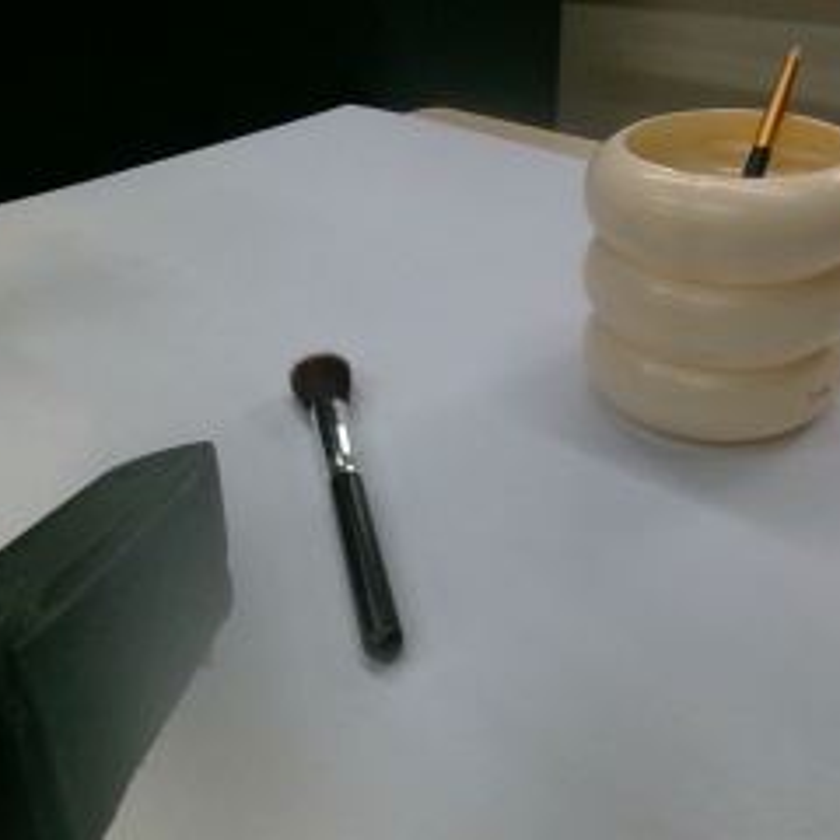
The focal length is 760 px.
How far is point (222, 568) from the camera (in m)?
0.087
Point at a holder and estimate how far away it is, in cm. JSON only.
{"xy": [729, 278], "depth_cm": 23.8}
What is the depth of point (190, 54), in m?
0.872
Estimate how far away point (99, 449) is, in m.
0.293
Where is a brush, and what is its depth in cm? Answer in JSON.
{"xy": [351, 509], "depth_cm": 24.7}
